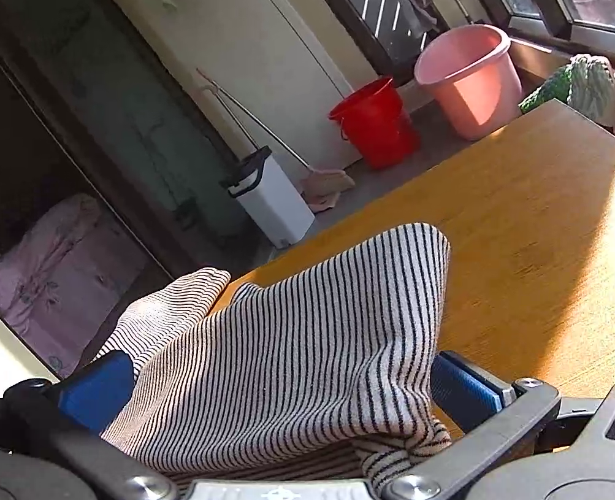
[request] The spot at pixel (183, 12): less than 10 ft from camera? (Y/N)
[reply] Y
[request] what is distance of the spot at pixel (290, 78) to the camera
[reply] The camera is separated from the spot at pixel (290, 78) by 7.0 ft.
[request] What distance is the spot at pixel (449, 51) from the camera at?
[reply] Along the camera's viewing axis, the spot at pixel (449, 51) is 5.9 ft out.
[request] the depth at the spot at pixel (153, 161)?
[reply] The camera sees the spot at pixel (153, 161) at a depth of 6.8 ft.
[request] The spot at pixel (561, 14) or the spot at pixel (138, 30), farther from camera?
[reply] In this photo, of the spot at pixel (561, 14) and the spot at pixel (138, 30), the more distant one is the spot at pixel (138, 30).
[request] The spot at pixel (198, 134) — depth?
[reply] The camera sees the spot at pixel (198, 134) at a depth of 7.4 ft.
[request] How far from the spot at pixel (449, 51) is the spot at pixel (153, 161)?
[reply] The Euclidean distance from the spot at pixel (153, 161) to the spot at pixel (449, 51) measures 4.8 ft.
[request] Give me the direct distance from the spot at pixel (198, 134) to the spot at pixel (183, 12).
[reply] Going straight from the spot at pixel (198, 134) to the spot at pixel (183, 12) covers 2.1 ft.
